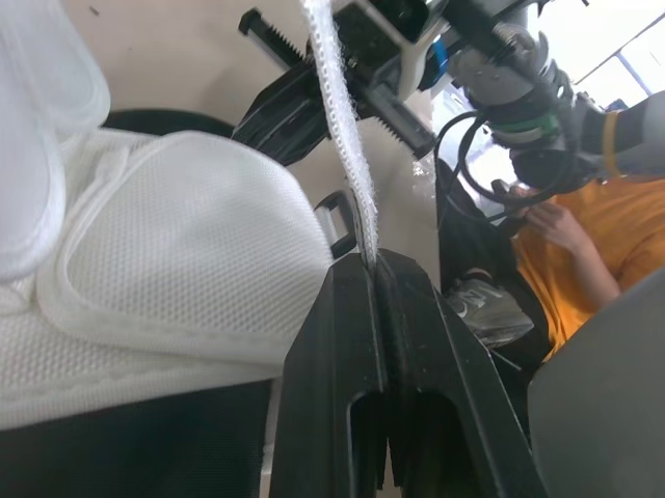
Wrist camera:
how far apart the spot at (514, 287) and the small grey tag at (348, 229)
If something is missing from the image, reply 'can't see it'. can't see it
